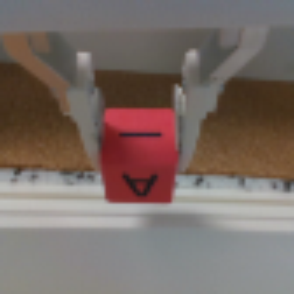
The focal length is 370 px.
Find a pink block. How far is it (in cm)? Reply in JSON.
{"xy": [138, 152], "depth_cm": 16.9}
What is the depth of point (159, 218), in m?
0.227
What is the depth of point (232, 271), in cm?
23.3
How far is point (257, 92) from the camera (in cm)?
45.4
